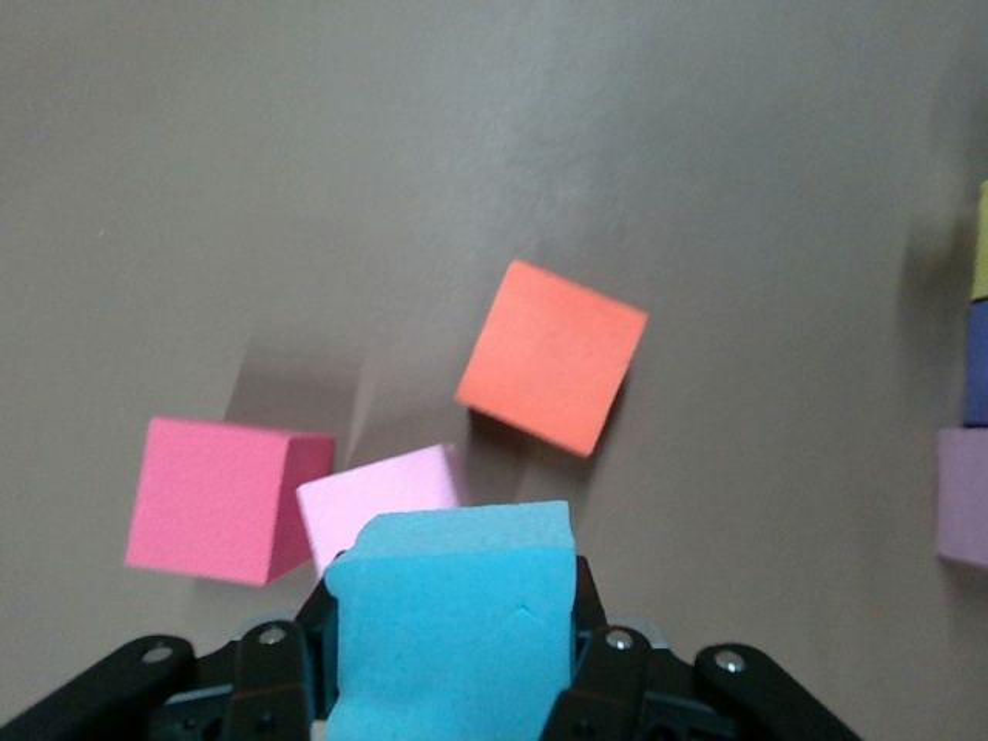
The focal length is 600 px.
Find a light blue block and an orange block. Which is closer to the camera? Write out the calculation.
Light blue block: pixel (454, 598), depth ~ 12.3 cm
Orange block: pixel (558, 343), depth ~ 24.1 cm
Depths: 12.3 < 24.1
Closer: light blue block
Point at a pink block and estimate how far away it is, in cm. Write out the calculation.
Pixel: (218, 516)
Endpoints: (218, 577), (241, 426)
Size in pixels = sqrt((241 - 218)**2 + (577 - 426)**2) = 153 px
Real size ~ 6.1 cm
Depth = focal length * real size / size in pixels = 600 * 6.1 / 153 = 23.9 cm
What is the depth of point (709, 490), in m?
0.291
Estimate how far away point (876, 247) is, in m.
0.297
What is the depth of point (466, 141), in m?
0.311
